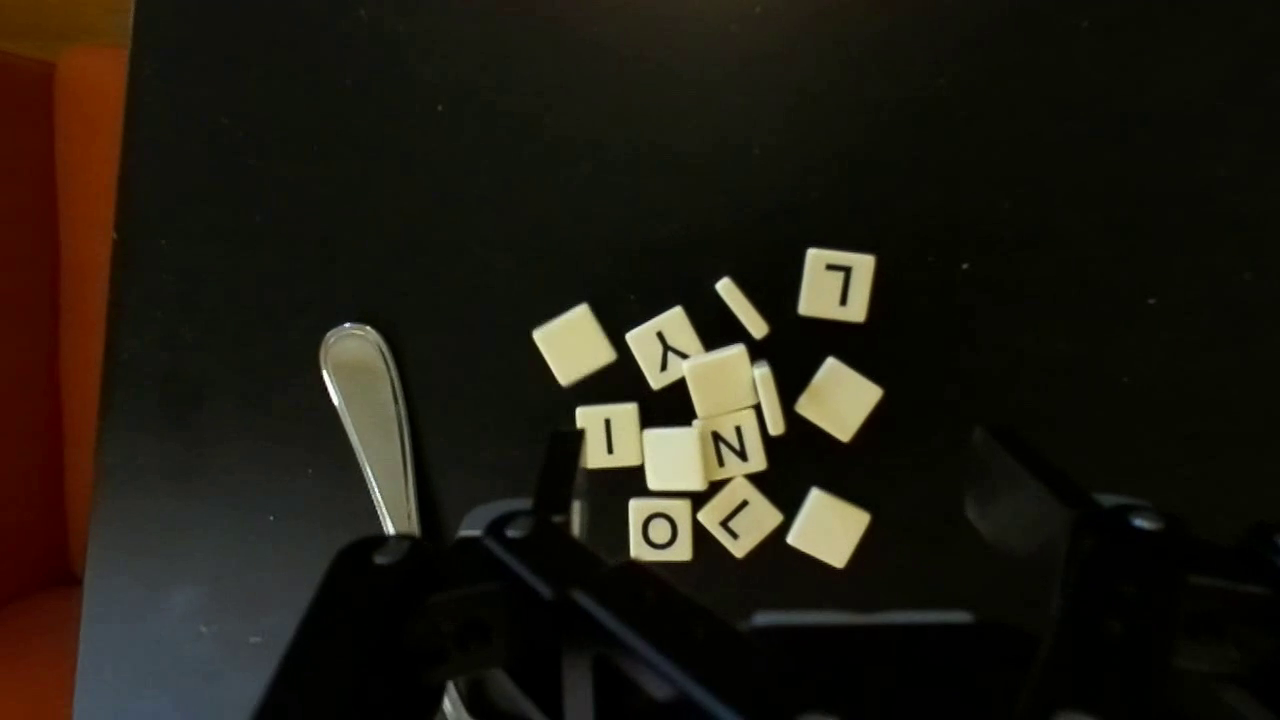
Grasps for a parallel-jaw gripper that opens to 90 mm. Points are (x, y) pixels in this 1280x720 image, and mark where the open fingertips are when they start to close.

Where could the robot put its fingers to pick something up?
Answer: [[702, 334], [780, 276]]

